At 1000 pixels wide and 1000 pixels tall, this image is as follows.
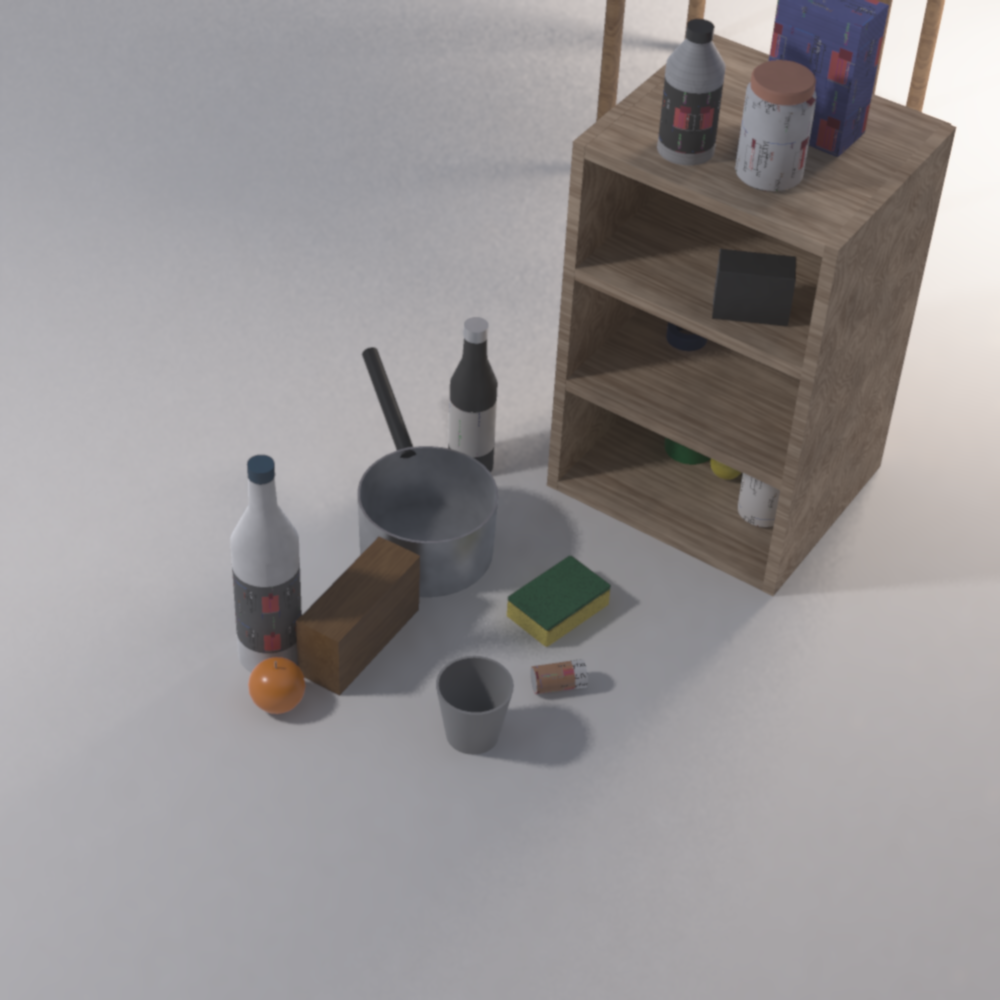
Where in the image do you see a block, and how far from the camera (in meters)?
[358, 615], 2.387 meters

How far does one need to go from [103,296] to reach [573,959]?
124.3 cm

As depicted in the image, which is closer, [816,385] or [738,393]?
[816,385]

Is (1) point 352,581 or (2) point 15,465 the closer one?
(1) point 352,581

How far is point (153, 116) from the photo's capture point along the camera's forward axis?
3.259m

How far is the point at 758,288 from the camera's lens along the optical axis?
7.692ft

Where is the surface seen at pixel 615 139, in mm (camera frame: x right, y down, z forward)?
(128, -400, 2335)

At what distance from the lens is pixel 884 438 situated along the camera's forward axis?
269.7 centimetres

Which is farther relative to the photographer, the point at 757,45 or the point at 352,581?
the point at 757,45

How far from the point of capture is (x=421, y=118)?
10.775ft

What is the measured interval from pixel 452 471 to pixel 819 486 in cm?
45.1

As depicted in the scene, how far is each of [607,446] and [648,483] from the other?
8.4 centimetres

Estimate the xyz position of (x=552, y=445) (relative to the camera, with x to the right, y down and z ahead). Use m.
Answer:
(0.066, -0.068, 2.639)

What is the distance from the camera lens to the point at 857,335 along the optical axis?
7.858ft

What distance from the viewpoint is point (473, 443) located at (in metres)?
2.647

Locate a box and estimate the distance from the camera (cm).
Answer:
(833, 61), 225.8 cm

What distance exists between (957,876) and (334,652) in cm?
72.7

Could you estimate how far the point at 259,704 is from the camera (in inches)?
93.34

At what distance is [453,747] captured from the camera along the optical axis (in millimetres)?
2370
